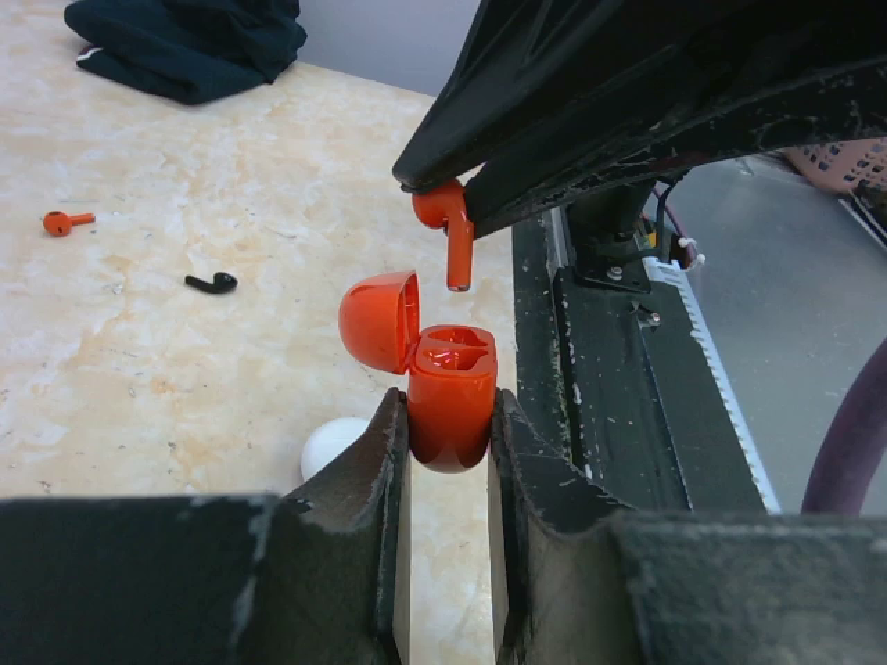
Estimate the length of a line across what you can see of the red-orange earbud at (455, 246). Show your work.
True size ≈ 2.5 cm
Endpoints: (435, 190), (470, 285)
Apparent size = √((470 − 435)² + (285 − 190)²) = 101 px
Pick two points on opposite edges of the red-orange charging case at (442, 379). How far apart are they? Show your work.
True size ≈ 4.7 cm
Endpoints: (377, 276), (485, 447)
Apparent size = √((485 − 377)² + (447 − 276)²) = 202 px
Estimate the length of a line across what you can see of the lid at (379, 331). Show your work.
True size ≈ 2.2 cm
Endpoints: (379, 276), (379, 369)
Apparent size = 369 − 276 = 93 px
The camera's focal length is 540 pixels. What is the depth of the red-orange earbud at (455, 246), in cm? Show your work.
Distance from the camera = focal length × true size / apparent size = 540 × 2.5 / 101 = 13.4 cm
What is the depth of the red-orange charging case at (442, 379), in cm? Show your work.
Distance from the camera = focal length × true size / apparent size = 540 × 4.7 / 202 = 12.6 cm
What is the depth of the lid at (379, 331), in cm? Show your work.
Distance from the camera = focal length × true size / apparent size = 540 × 2.2 / 93 = 12.8 cm
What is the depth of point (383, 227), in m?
0.455
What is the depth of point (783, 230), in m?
0.638
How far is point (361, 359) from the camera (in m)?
0.123
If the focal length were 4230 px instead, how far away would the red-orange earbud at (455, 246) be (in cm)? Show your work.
Distance from the camera = focal length × true size / apparent size = 4230 × 2.5 / 101 = 104.7 cm
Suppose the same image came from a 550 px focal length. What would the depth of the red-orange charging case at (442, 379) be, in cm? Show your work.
Distance from the camera = focal length × true size / apparent size = 550 × 4.7 / 202 = 12.8 cm
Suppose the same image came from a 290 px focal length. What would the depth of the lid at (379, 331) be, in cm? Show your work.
Distance from the camera = focal length × true size / apparent size = 290 × 2.2 / 93 = 6.9 cm
